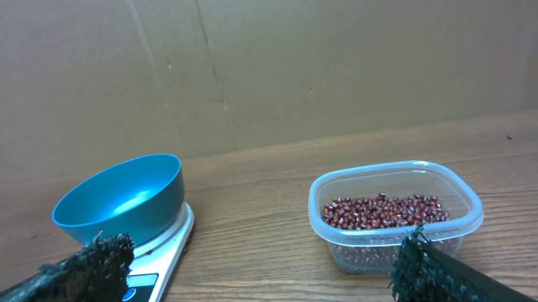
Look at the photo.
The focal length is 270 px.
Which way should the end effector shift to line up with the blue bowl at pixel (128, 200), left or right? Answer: left
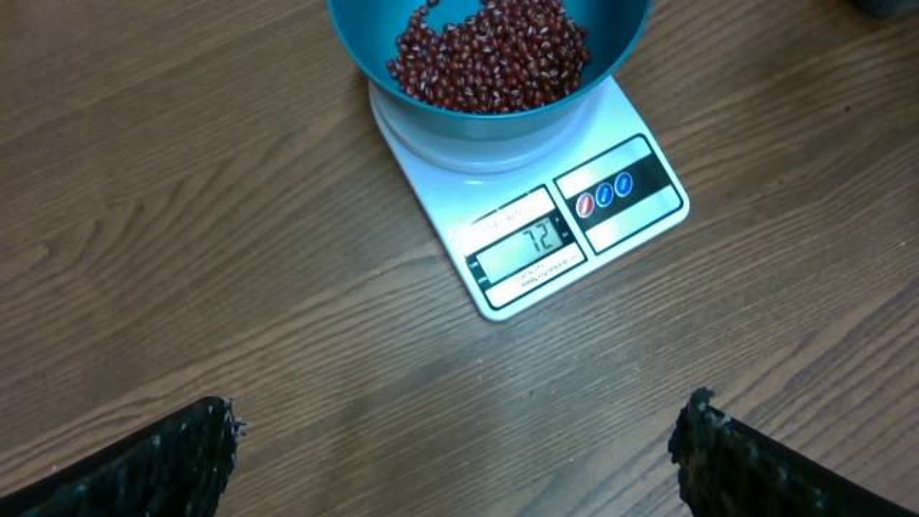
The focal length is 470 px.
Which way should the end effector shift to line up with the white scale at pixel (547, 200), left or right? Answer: right
